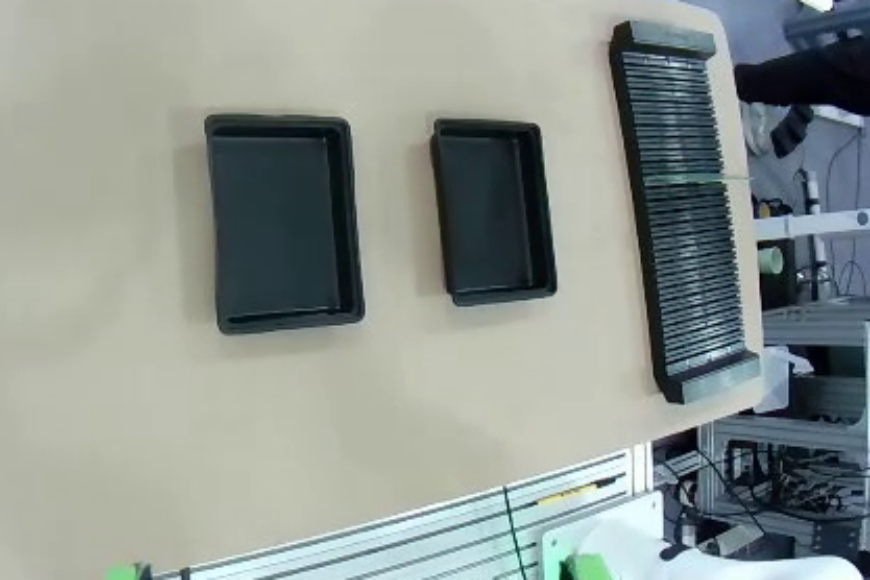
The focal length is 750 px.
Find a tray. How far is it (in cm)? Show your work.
Position in the image: (280, 170)
Endpoints: (215, 225), (352, 217)
Apparent size = sqrt((352 - 215)^2 + (225 - 217)^2) = 137 px
Actual size ≈ 12.8 cm
Depth = focal length * actual size / apparent size = 750 * 12.8 / 137 = 70.1 cm
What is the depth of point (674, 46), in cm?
86.3
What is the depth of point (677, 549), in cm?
93.7
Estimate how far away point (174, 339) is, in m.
0.64
